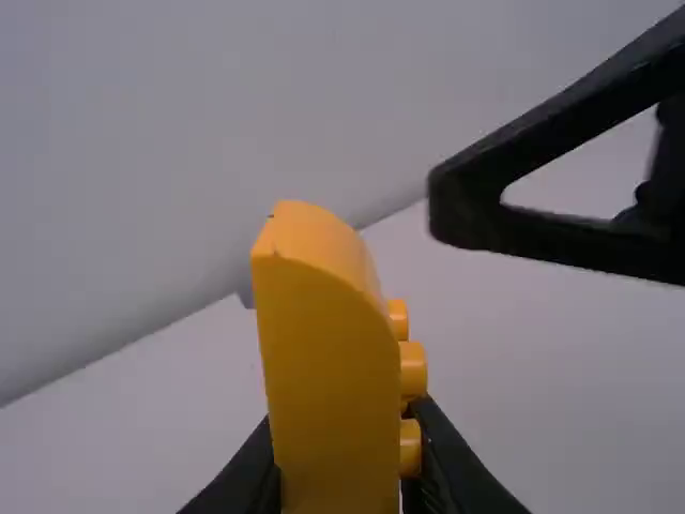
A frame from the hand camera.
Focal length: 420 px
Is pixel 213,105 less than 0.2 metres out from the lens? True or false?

False

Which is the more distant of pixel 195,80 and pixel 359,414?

Pixel 195,80

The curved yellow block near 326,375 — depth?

Approximately 0.061 metres

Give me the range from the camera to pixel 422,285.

Approximately 0.412 metres

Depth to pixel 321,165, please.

Approximately 0.421 metres

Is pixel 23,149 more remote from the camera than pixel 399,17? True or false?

False

